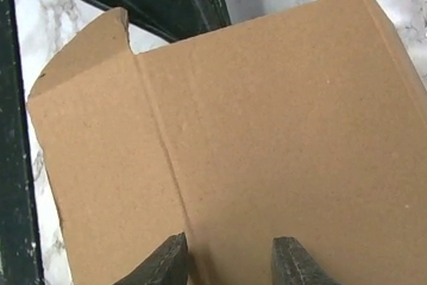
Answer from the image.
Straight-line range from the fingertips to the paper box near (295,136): 4 centimeters.
